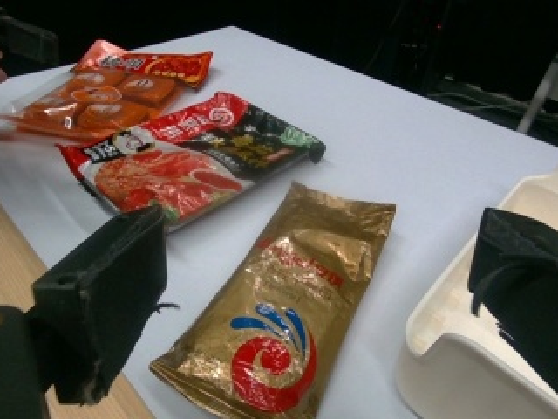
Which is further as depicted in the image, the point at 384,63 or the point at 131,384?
the point at 384,63

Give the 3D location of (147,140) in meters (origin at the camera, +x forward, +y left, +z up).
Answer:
(0.365, 0.127, 0.066)

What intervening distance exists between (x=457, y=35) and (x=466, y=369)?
2296mm

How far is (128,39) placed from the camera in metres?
1.209

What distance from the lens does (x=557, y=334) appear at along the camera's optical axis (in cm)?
6.8

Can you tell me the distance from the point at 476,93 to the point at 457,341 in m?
2.248

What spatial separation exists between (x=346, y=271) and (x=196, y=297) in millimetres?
106

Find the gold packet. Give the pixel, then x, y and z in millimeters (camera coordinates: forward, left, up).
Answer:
[295, 295], at (238, -10, -54)

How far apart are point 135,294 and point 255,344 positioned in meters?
0.149

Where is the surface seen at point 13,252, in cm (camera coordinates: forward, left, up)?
(29.2, 20.7, -3.3)

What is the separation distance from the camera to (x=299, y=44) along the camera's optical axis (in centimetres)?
163.2

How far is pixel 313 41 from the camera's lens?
62.15 inches

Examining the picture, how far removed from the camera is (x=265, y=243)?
270 millimetres

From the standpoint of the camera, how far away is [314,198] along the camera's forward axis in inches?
12.47

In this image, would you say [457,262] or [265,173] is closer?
[457,262]

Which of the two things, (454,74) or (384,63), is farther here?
(454,74)

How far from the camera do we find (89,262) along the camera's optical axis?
6.7 cm

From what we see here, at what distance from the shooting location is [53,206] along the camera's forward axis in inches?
12.90
